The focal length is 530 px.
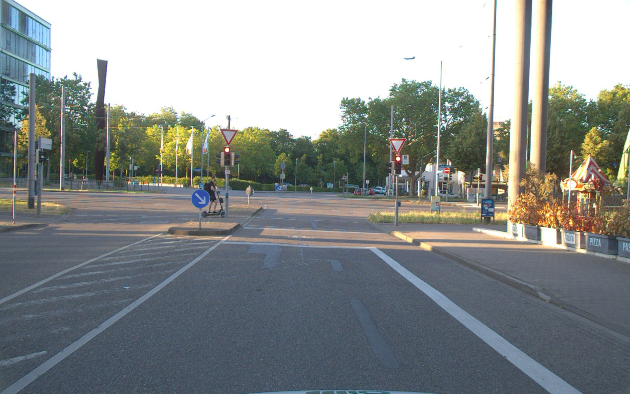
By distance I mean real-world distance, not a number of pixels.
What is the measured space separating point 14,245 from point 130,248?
3.55 meters

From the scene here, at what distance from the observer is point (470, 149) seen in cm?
6803

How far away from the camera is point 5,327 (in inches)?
229

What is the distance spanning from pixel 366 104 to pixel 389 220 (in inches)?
2077

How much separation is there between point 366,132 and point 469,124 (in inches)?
558

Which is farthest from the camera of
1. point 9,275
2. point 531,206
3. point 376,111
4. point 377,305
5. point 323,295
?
point 376,111

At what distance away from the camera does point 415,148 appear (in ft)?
243

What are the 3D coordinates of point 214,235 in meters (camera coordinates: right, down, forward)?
(-3.35, 1.25, 16.83)

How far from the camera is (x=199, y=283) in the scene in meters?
8.74

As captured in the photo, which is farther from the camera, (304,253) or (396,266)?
(304,253)

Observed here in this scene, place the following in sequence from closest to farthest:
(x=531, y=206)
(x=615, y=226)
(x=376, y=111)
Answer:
1. (x=615, y=226)
2. (x=531, y=206)
3. (x=376, y=111)

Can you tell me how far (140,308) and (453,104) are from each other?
7586 centimetres

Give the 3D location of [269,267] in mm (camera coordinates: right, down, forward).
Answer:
(-996, 1393, 10479)

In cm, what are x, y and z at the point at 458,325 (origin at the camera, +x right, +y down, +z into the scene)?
(165, 149, 630)

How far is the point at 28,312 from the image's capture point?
21.4ft

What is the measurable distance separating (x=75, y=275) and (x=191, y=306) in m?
3.26

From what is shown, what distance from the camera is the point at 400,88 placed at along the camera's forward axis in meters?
75.1

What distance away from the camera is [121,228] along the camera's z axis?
1941cm

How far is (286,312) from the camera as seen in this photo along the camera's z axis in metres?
6.90

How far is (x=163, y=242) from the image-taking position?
48.2 ft

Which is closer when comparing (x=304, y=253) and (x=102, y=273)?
(x=102, y=273)

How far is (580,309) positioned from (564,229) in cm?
785

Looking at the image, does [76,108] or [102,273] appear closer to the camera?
[102,273]
